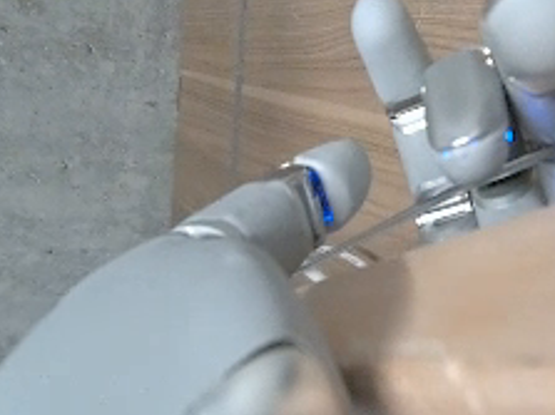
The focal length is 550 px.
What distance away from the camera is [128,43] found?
2.741 feet

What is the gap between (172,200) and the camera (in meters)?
0.903

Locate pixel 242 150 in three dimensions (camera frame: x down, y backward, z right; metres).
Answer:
(-0.061, -0.658, -0.034)

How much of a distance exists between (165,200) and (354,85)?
51.5 centimetres

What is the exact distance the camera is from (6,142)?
0.805 m

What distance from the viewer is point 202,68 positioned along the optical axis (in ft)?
2.536

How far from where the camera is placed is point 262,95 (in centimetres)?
60.9

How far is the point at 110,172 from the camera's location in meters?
0.865

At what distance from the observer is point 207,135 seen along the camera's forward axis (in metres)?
0.761

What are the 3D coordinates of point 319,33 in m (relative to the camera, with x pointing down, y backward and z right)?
(-0.145, -0.497, 0.040)

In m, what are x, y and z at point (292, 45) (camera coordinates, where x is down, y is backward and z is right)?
(-0.145, -0.543, 0.017)

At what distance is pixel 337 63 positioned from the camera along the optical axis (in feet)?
1.542

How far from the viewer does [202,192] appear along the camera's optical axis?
0.781 metres
